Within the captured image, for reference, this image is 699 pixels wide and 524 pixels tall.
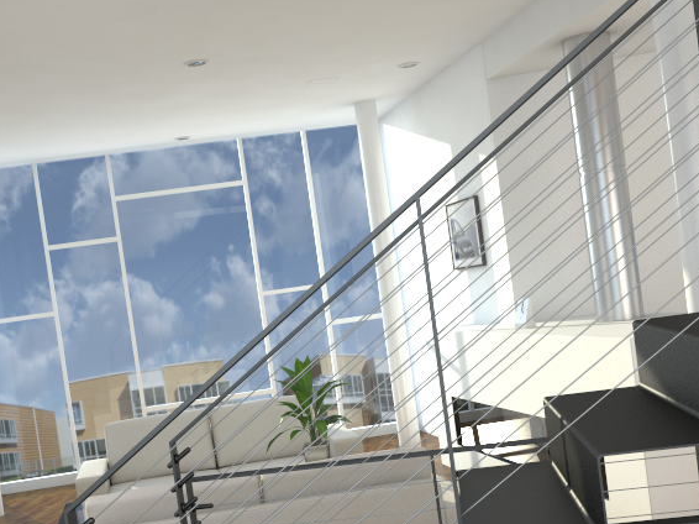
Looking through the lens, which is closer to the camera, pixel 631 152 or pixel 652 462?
pixel 652 462

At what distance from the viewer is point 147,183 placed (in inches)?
325

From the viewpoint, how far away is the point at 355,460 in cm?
299

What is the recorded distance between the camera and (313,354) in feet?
27.7

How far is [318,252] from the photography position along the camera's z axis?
8473 mm

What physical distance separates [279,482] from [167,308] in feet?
14.8

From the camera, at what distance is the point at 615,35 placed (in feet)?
18.1

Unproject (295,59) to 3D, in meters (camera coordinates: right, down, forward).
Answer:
(-0.29, -1.06, 5.89)

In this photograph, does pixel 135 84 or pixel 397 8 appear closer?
pixel 397 8

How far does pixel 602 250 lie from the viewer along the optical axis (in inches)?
210

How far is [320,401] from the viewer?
17.3 ft

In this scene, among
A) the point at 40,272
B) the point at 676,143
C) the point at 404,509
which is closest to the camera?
the point at 676,143

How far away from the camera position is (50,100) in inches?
233

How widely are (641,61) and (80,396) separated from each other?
14.9 ft

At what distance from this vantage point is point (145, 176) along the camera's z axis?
825 cm

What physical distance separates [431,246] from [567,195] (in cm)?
156

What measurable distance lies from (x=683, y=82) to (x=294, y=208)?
516 cm

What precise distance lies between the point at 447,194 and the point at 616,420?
2.59ft

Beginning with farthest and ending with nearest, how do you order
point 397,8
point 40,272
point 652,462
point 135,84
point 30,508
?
point 40,272 > point 30,508 > point 135,84 > point 397,8 > point 652,462

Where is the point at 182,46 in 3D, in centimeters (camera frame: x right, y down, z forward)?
(-79, -101, 519)

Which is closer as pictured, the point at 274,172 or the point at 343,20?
the point at 343,20

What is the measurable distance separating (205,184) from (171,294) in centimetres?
88

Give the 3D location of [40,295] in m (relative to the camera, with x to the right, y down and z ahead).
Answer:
(-2.31, 0.25, 8.03)
